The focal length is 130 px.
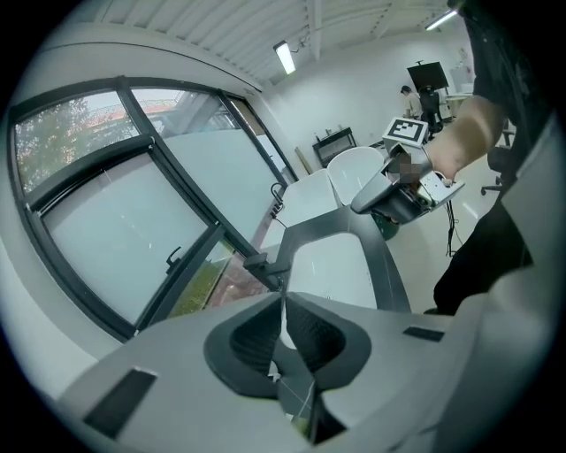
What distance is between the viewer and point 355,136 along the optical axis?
11.869 feet

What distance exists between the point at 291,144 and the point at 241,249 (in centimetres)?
340.2

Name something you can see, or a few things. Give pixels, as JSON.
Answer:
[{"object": "sink", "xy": [331, 270]}]

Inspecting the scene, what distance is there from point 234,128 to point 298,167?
2162 millimetres

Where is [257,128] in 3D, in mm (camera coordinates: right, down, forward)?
(-700, -2459, 2942)

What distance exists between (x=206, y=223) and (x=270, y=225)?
2.822ft

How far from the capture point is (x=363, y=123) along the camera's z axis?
3.32 meters

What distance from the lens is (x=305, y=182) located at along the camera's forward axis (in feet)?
7.79

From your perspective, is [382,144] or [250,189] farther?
[382,144]

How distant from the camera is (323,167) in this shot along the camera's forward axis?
4295mm

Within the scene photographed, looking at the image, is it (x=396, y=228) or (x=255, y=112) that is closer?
(x=396, y=228)

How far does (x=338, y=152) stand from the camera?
157.15 inches

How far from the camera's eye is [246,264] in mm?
556

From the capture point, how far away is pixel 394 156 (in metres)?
0.20

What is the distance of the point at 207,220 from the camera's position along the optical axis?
1.08 m

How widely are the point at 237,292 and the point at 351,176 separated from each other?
2296mm

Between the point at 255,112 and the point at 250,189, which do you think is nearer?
the point at 250,189

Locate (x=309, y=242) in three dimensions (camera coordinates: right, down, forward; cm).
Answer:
(13.8, 10.1, 73.0)
